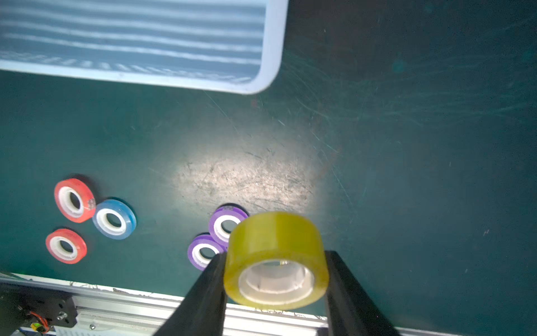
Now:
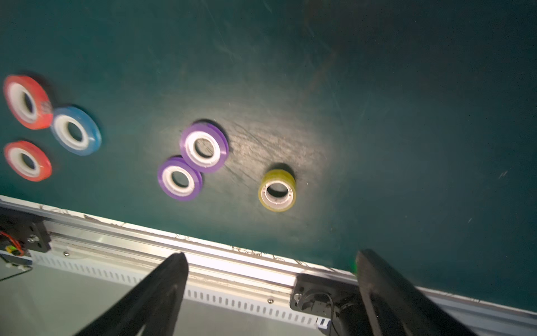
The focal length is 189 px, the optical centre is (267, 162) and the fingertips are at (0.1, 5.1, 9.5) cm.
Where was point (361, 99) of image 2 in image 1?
[361, 182]
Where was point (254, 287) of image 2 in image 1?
out of view
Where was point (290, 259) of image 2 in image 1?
[310, 315]
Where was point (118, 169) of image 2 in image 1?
[150, 248]
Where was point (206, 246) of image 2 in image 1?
[230, 308]
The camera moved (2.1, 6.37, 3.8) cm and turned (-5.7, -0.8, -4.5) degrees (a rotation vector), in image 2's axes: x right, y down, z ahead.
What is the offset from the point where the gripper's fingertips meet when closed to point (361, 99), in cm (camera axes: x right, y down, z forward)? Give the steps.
Same point in image 1: (361, 182)
Lens distortion: small, but non-square pixels can throw off triangulation
Estimated depth ≈ 17.7 cm
Right of the camera ≈ 8.8 cm
Down from the camera ≈ -5.5 cm
From the fingertips = (right, down, depth) - fingertips = (8.8, -5.5, 17.7) - (0.1, 5.1, 9.5) = (8.7, -10.6, 8.2) cm
Between the fingers? no
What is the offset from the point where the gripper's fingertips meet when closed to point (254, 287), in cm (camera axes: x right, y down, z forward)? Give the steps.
Same point in image 1: out of view, so can't triangulate
Estimated depth ≈ 30.1 cm
Right of the camera ≈ -2.2 cm
Down from the camera ≈ 18.8 cm
From the fingertips = (right, down, depth) - fingertips = (-2.2, 18.8, 30.1) - (0.1, 5.1, 9.5) = (-2.3, 13.7, 20.6) cm
Between the fingers? no
